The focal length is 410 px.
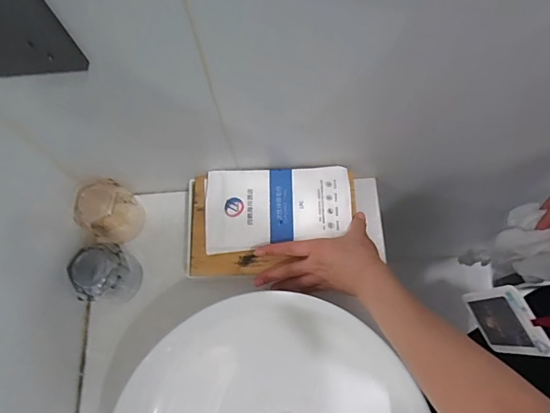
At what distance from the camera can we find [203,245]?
22.70 inches

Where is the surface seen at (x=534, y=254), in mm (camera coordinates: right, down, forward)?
(374, 70, 589)

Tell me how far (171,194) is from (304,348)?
31.1 centimetres

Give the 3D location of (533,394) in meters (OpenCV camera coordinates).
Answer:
(0.197, 0.143, 0.312)

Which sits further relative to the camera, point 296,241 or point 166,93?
point 296,241

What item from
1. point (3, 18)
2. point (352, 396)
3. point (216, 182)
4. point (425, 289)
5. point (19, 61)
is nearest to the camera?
point (3, 18)

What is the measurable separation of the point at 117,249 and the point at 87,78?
25.4cm

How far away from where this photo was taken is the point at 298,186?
1.903ft

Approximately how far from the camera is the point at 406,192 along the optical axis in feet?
2.362

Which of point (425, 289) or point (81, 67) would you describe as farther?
point (425, 289)

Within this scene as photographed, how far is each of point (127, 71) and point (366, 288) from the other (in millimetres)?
325

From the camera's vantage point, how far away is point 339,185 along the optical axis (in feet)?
1.905

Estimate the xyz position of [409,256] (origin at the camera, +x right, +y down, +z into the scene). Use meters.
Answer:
(0.406, 0.152, 1.235)

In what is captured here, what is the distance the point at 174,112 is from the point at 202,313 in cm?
23.7

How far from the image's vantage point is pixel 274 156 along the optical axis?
55.8cm

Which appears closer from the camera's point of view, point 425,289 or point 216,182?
point 216,182

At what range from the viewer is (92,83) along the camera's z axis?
15.47 inches

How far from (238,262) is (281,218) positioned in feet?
0.282

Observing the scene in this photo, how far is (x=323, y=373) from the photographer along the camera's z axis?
53.7 centimetres

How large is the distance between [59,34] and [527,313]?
0.467 metres

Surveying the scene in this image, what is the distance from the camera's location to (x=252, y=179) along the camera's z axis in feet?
1.923

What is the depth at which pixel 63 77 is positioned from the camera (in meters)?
0.378

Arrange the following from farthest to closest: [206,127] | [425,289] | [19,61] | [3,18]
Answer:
[425,289] > [206,127] > [19,61] > [3,18]
